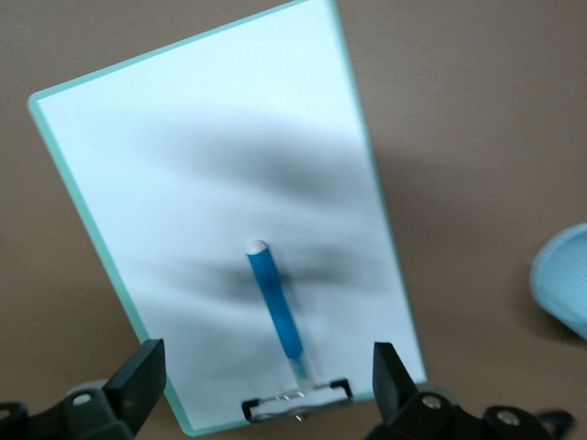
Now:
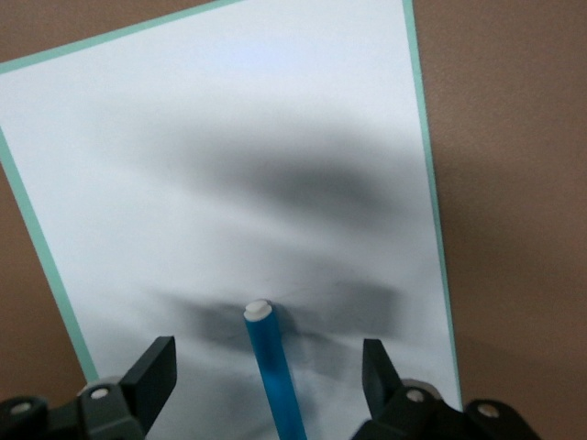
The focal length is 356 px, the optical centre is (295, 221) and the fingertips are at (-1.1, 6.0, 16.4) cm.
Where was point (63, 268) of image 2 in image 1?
[110, 241]
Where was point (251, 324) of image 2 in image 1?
[252, 256]
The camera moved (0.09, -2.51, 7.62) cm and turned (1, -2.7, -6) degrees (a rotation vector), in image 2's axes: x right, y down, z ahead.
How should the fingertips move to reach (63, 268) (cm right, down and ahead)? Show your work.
Same point in image 1: (110, 241)
Lens distortion: small
With the camera's turn undone = (110, 241) rotated by (-1, 2.7, 6) degrees = (129, 229)
Shift in x = 129 - 63 = 66 px
Pixels from centre = 129 - 295 = -166 px
Depth = (focal length × move right - pixels from centre × move ahead) / shift = (356 × 0.09 - (-166) × 7.62) / 66 = (32.04 - (-1264.92)) / 66 = 1296.96 / 66 = 19.7 cm
Right of the camera ≈ -13.0 cm
Down from the camera ≈ 2.6 cm
Offset = (right, down, depth) - fingertips = (-13.0, 2.6, 19.7) - (-1.1, 6.0, 16.4) = (-11.9, -3.4, 3.3) cm
Between the fingers? no
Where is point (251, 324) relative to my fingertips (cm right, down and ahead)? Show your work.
Same point in image 1: (252, 256)
Lens distortion: small
With the camera's turn undone = (252, 256) rotated by (-1, 2.7, 6) degrees = (265, 258)
Shift in y = 258 - 324 = -66 px
Pixels from centre = 258 - 221 = 37 px
Depth = (focal length × move down - pixels from centre × move ahead) / shift = (356 × (-2.51) - 37 × 7.62) / (-66) = (-893.56 - 281.94) / (-66) = -1175.5 / (-66) = 17.8 cm
Right of the camera = (x - centre x) × depth / focal length = (251 - 295) × 17.8 / 356 = -2.2 cm
Down from the camera = (y - centre y) × depth / focal length = (324 - 221) × 17.8 / 356 = 5.2 cm
Offset = (right, down, depth) - fingertips = (-2.2, 5.2, 17.8) - (-1.1, 6.0, 16.4) = (-1.1, -0.8, 1.4) cm
Between the fingers? no
